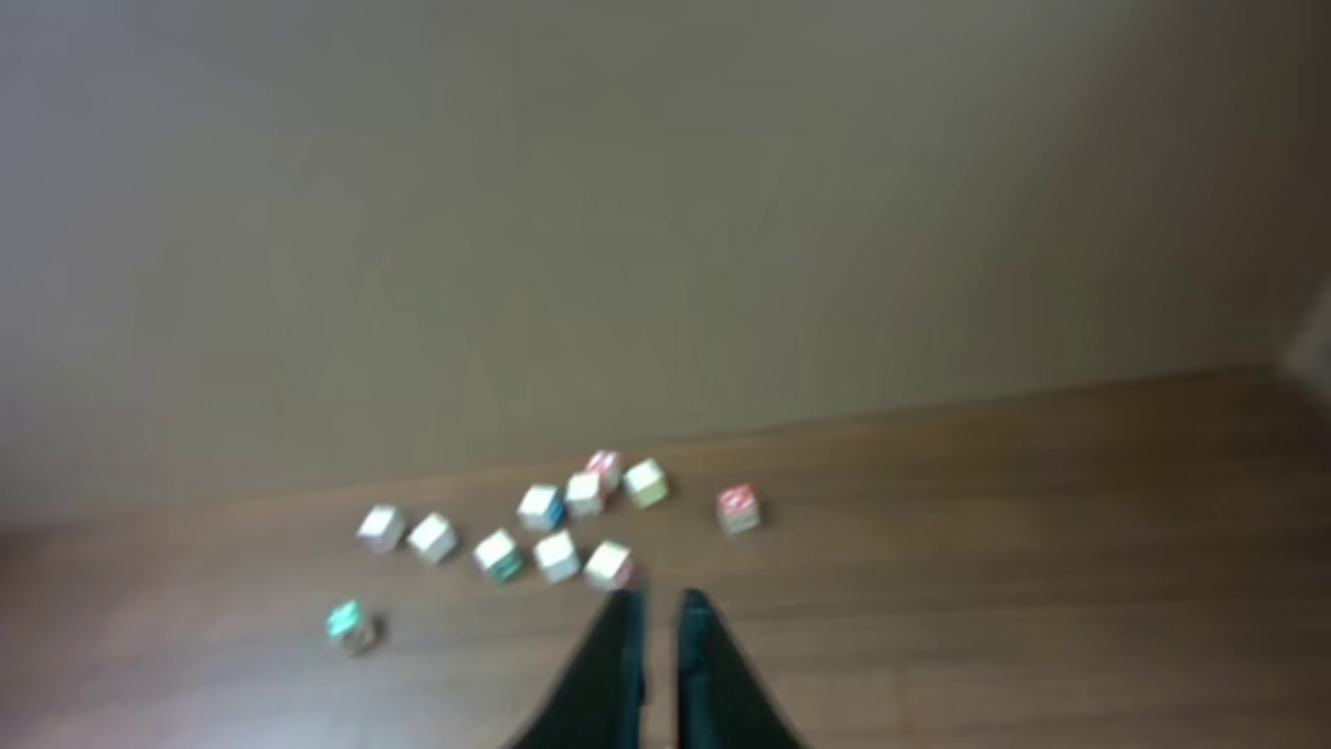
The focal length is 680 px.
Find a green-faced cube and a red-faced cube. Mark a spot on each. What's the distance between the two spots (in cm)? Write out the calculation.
Green-faced cube: pixel (348, 621), depth ≈ 62.4 cm
Red-faced cube: pixel (737, 502), depth ≈ 65.6 cm
Difference in the image plane ≈ 38.0 cm
Depth difference = 65.6 − 62.4 = 3.2 cm
Distance = √(difference in the image plane² + depth difference²) = √(38.0² + 3.2²) = 38.1 cm
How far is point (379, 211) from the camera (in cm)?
59.5
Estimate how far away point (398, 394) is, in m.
0.731
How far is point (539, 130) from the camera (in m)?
0.551
